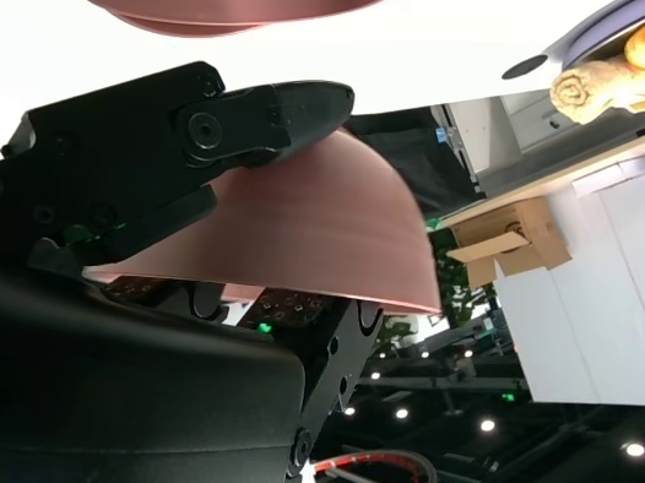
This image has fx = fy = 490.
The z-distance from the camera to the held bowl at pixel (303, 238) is 11.5 centimetres.
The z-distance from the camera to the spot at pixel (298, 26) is 36.1 centimetres.
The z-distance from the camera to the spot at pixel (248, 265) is 11.1 centimetres.
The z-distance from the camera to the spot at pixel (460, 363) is 488.9 centimetres.
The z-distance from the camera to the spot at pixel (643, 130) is 154.7 centimetres.
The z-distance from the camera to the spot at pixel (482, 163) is 189.7 centimetres.
